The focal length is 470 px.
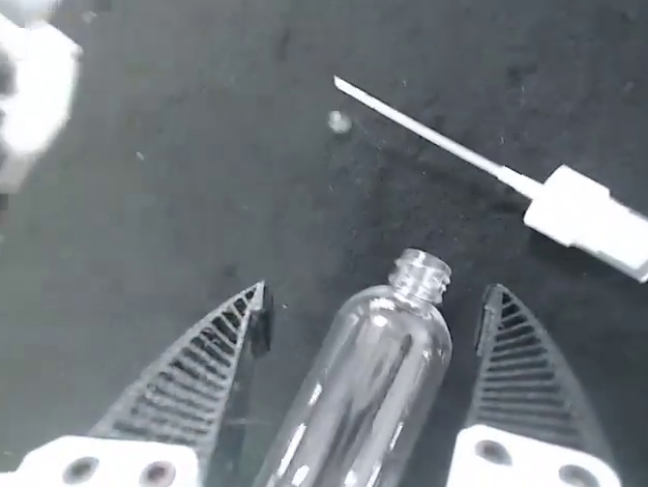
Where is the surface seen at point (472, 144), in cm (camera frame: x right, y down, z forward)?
(6.3, -4.2, 20.0)

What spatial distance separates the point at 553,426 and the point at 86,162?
0.31 metres

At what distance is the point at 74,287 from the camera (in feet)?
0.90

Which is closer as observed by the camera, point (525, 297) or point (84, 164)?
point (525, 297)

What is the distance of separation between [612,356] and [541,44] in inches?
5.11

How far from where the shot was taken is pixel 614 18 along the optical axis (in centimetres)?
19.2

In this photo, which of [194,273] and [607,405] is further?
[194,273]

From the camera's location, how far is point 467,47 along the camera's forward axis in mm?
216

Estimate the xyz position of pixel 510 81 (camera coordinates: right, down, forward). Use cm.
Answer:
(8.0, -6.9, 20.2)

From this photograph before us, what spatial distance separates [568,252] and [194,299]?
0.551ft

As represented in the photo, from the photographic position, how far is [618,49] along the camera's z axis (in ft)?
0.62

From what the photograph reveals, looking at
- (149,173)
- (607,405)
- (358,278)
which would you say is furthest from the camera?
(149,173)

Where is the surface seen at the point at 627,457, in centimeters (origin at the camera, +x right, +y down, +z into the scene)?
(9.3, 6.6, 14.6)

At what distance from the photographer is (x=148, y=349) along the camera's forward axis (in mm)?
238

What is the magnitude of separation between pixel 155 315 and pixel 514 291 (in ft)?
0.56

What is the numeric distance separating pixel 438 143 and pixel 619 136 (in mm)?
67

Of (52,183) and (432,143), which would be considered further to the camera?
(52,183)

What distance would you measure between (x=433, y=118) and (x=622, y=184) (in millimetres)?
79

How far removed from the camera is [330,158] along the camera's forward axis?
22.9cm

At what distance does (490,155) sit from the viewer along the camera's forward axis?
196 mm

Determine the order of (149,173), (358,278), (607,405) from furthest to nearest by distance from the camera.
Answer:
(149,173) → (358,278) → (607,405)

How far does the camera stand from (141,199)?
0.28m

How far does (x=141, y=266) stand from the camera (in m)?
0.26
